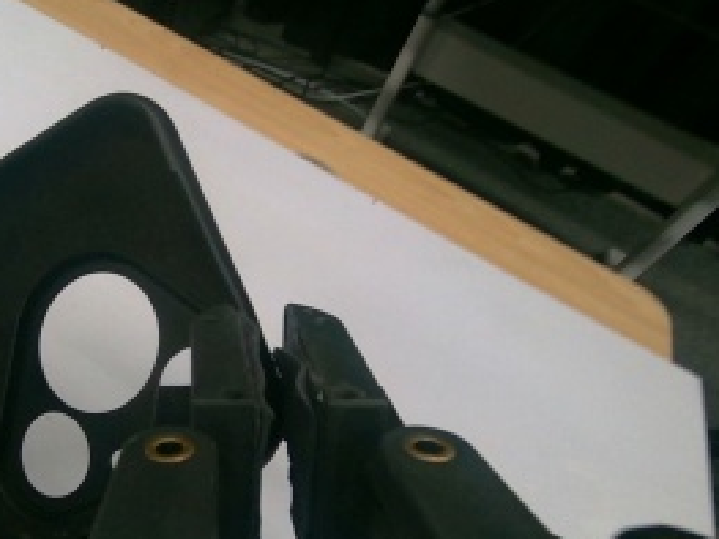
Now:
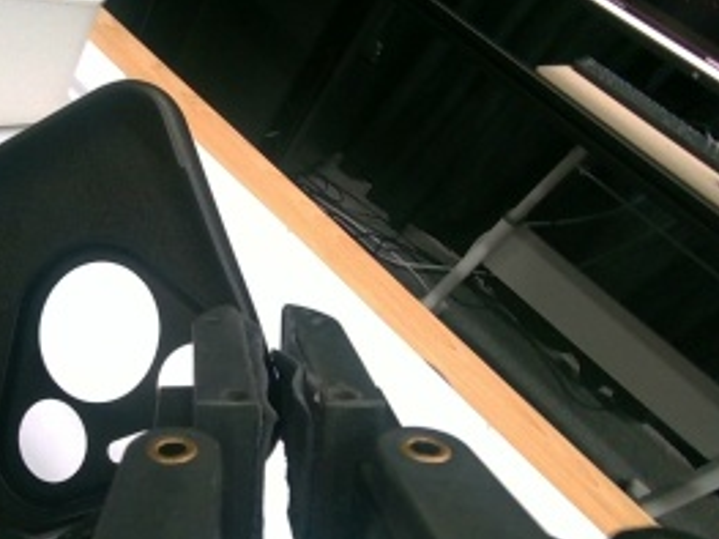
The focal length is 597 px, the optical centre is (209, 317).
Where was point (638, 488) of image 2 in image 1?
[614, 256]
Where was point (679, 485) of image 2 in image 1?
[652, 240]
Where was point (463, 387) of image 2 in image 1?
[351, 172]
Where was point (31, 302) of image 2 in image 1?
moved
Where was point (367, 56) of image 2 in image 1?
out of view
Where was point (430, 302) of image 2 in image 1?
[369, 129]
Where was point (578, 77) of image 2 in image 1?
out of view
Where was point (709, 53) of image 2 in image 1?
out of view
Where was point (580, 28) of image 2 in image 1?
out of view
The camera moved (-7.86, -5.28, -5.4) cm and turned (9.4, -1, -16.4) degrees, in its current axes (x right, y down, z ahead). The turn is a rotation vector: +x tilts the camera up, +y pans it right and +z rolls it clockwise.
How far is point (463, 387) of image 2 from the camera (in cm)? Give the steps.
In image 1: (351, 172)
Lens distortion: small
Corrected for the turn = (351, 172) rotated by (-9.4, 1, 16.4) degrees = (380, 317)
Disparity in x = 380 - 463 = -83 px
Pixels from centre = 380 - 209 = 171 px
Depth = (focal length · move right - pixels from centre · move ahead) / disparity = (597 · (-7.86) - 171 · (-5.4)) / (-83) = (-4692.42 - (-923.4)) / (-83) = -3769.02 / (-83) = 45.4 cm
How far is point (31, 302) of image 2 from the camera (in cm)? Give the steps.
In image 1: it moved, so can't triangulate
Depth ≈ 10.2 cm
